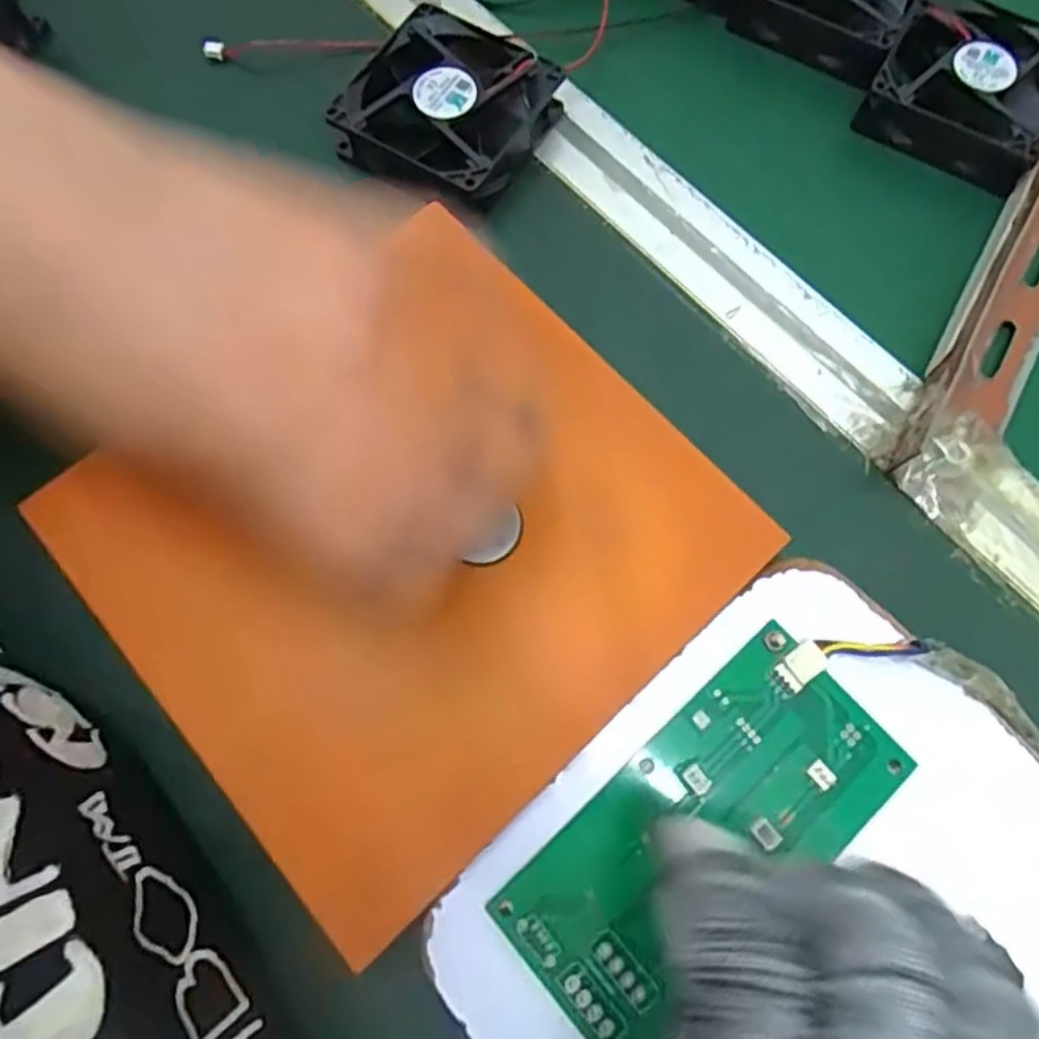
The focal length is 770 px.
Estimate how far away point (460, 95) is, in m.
0.34
